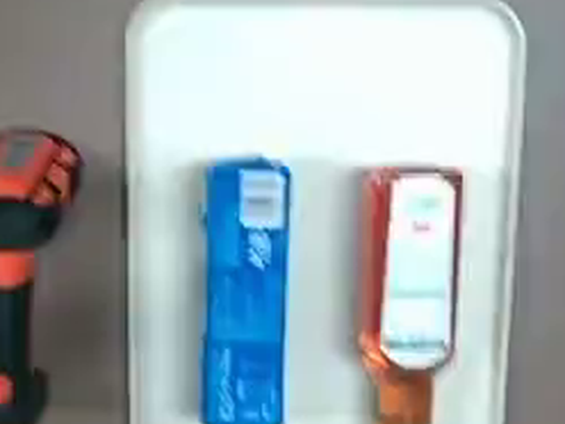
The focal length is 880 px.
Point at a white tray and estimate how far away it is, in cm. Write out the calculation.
Pixel: (336, 85)
Endpoints: (128, 259), (511, 259)
Span in the image = 511 − 128 = 383 px
Real span ≈ 26.9 cm
Distance = focal length × real span ÷ span in the image = 880 × 26.9 ÷ 383 = 61.8 cm
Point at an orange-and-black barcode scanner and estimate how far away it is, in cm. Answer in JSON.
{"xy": [17, 188], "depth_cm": 53.2}
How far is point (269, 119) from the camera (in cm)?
60.5
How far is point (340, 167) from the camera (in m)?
0.610
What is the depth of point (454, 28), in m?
0.593
